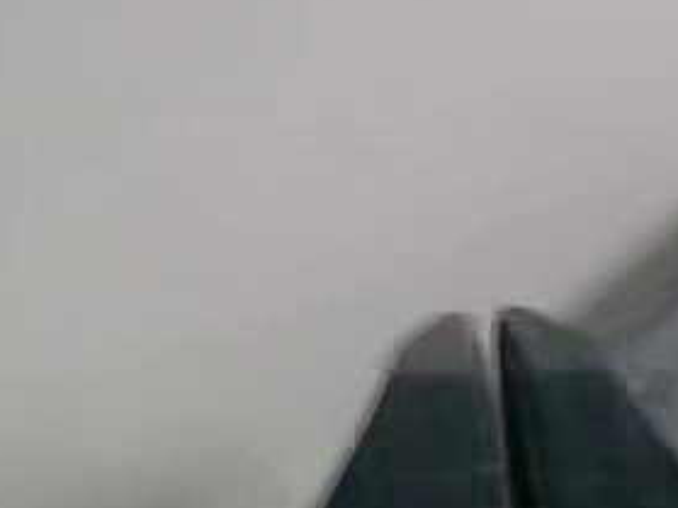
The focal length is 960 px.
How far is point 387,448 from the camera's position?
70 mm

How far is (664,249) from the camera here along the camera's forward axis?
0.232m

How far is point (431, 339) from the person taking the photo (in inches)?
3.34

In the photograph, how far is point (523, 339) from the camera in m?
0.083

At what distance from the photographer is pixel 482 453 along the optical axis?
0.223ft

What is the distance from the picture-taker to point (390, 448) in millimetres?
70

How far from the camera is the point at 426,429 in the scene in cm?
7.2

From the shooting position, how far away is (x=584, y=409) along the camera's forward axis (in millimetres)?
73

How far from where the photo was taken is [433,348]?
8.3 centimetres
